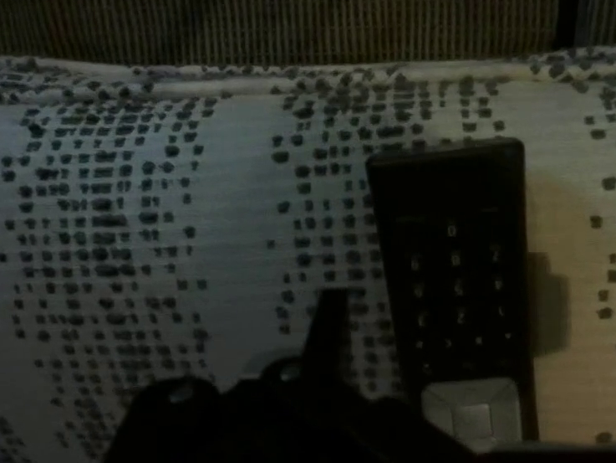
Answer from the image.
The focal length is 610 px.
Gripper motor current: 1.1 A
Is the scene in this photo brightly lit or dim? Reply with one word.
Dim
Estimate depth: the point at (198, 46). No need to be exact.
It's roughly 399 mm from the lens.
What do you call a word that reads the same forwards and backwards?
A palindrome
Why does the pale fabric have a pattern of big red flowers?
It doesn't; it has small dark squarish marks.
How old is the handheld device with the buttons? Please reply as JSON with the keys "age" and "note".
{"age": null, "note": "The photo can't show how old it is."}
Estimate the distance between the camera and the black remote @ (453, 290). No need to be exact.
Looks like 189 mm.
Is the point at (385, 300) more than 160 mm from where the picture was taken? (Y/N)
Y
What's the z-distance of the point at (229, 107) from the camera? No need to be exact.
Roughly 263 mm.
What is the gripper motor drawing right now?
1.1 A
